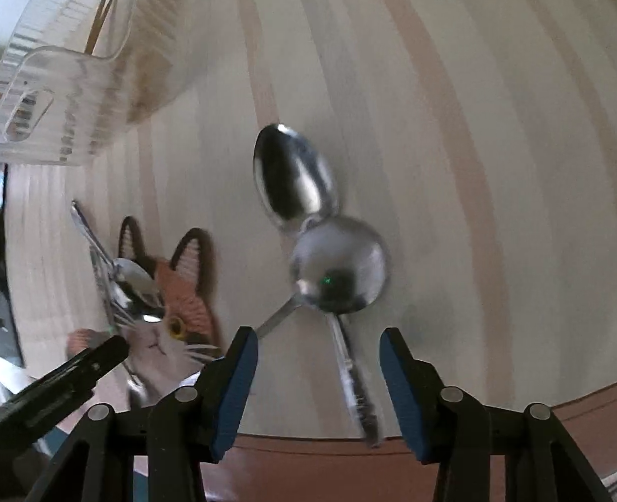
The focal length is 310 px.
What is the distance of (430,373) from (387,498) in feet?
0.255

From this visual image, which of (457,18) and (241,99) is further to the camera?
(241,99)

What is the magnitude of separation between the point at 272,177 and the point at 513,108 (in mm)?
98

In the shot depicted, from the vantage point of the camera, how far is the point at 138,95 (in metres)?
0.160

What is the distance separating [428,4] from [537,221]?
0.103m

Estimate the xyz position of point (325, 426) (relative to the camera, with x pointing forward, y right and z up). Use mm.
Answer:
(113, 6, -72)

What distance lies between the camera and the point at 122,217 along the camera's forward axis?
16.1cm

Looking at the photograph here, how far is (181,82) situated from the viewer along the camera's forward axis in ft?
0.475

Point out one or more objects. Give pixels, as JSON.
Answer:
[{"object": "tray", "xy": [69, 80]}]

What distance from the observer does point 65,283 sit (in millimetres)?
198

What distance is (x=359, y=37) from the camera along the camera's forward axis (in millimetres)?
108

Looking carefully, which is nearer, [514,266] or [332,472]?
[514,266]

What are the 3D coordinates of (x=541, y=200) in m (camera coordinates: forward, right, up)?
(0.084, 0.080, 0.018)

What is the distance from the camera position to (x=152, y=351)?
0.491ft

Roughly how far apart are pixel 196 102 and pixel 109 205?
89 millimetres

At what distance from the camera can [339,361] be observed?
111mm

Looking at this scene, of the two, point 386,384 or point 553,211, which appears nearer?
point 553,211

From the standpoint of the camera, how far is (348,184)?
109 mm
